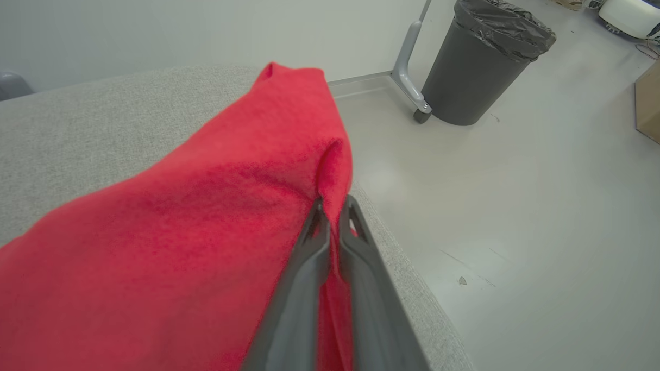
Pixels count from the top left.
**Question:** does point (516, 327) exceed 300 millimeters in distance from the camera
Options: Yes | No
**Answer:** Yes

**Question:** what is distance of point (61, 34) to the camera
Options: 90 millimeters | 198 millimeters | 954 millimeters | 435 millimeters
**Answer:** 435 millimeters

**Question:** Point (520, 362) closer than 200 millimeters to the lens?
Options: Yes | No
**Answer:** No

